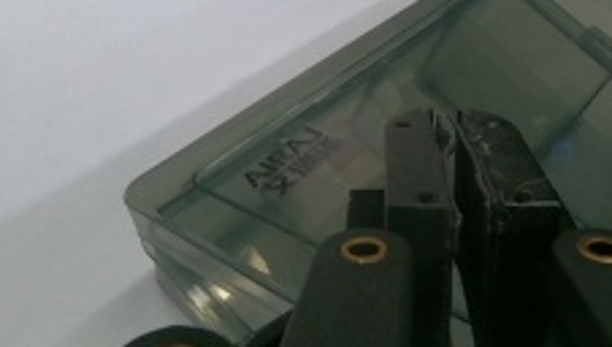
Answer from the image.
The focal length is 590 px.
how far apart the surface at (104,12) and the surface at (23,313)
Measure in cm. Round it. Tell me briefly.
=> Roughly 12cm.
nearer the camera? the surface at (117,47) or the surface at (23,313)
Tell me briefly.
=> It's the surface at (23,313).
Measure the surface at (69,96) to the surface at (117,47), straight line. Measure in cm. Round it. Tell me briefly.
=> About 3cm.
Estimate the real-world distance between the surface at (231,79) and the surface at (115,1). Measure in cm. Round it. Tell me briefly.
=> 6cm or so.
